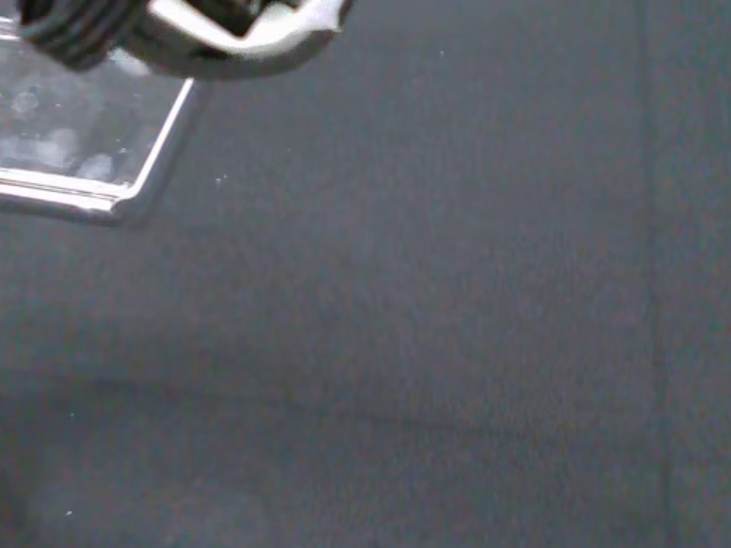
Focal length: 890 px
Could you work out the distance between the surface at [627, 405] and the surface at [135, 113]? 0.237 m
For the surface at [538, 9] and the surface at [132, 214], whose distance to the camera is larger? the surface at [538, 9]
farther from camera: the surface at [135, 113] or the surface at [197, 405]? the surface at [135, 113]
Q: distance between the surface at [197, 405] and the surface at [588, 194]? 0.179 m
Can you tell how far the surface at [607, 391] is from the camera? 0.309 m
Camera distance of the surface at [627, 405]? 0.306 m
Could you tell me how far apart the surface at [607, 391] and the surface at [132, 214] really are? 0.193 m
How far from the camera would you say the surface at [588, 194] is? 0.367 m
